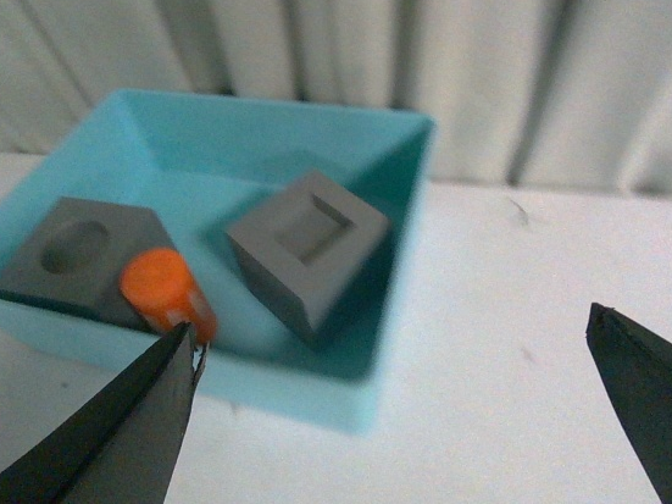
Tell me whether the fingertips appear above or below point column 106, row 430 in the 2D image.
Above.
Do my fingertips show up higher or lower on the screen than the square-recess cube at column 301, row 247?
Lower.
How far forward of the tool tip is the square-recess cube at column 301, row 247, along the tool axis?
Approximately 21.8 centimeters.
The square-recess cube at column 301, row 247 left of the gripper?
Yes
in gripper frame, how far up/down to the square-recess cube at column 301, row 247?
Down by 12.5 centimeters.
